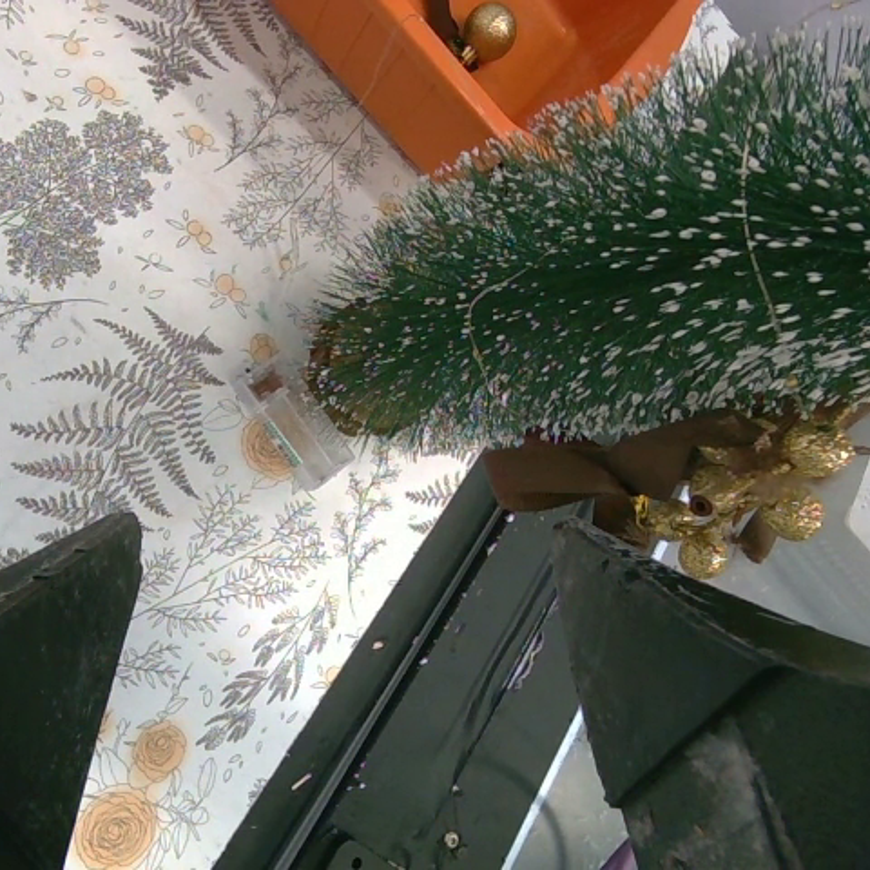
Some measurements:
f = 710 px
Which vertical rule-of-thirds line is the tree near <707, 249> farther from: right or left?
A) left B) right

A)

A horizontal line sweeps up the photo from the bottom edge. Which of the gold ball near <796, 515> or the tree near <707, 249> does it touch first?
A) the gold ball B) the tree

A)

With pixel rows counted downward from the top edge, which has the smaller row number, the tree near <707, 249> or the gold ball near <796, 515>?
A) the tree B) the gold ball

A)

